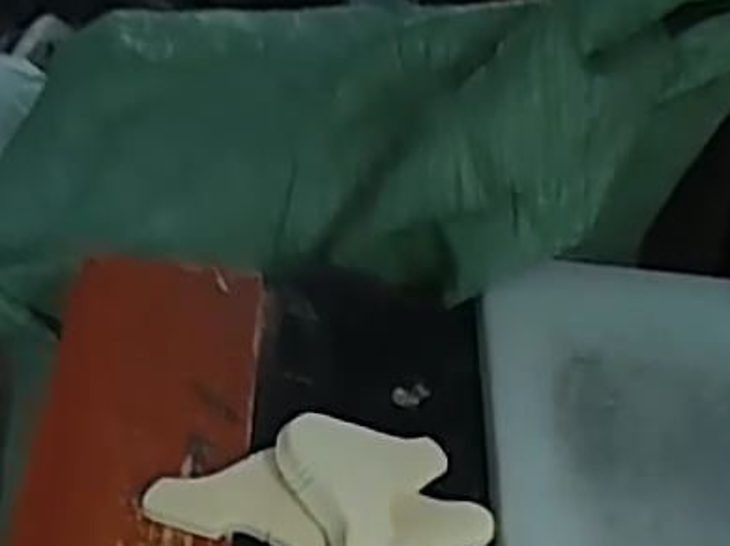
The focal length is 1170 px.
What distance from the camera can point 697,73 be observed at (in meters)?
0.717

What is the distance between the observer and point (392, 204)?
2.443 ft

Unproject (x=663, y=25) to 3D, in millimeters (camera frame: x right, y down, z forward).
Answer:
(176, -146, 685)

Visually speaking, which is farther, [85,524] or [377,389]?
[377,389]

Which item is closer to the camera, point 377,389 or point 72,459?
point 72,459

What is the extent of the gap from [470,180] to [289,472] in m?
0.219

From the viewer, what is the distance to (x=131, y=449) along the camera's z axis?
609mm

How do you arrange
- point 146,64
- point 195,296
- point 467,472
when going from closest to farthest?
point 467,472 → point 195,296 → point 146,64

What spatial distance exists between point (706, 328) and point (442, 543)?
225 mm

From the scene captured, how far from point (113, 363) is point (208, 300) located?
79mm

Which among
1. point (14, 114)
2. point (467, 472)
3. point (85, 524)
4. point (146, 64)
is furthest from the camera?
point (14, 114)

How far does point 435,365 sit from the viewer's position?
0.718 metres

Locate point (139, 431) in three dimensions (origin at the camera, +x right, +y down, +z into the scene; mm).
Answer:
(-120, 84, 621)

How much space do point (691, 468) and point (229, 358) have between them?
0.266 m

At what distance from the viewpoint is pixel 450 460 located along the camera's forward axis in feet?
2.099

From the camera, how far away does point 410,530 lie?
1.966ft

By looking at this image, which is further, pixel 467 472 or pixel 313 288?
pixel 313 288

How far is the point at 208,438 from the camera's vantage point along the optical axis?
628mm

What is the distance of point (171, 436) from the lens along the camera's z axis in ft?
2.052

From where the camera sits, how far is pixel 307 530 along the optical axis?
1.823ft

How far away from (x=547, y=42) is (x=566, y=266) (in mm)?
138

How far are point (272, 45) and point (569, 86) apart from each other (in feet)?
1.032

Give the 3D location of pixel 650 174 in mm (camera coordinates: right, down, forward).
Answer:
(189, -65, 767)
